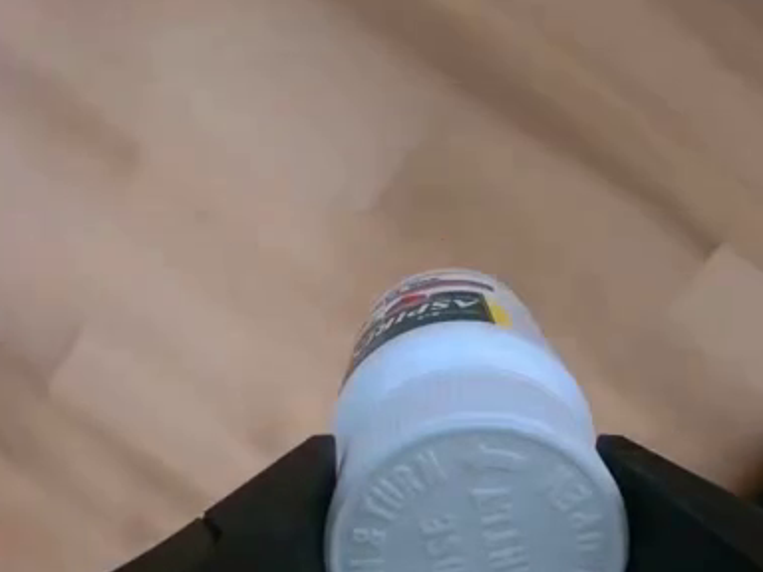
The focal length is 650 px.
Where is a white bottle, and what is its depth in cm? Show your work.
Position in the image: (477, 537)
Edges: (338, 474), (609, 474)
Apparent span = 609 - 338 = 271 px
Real span ≈ 3.6 cm
Depth = focal length × real span / apparent span = 650 × 3.6 / 271 = 8.6 cm
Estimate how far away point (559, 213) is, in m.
0.323
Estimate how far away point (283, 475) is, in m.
0.087
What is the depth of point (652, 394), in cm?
34.0
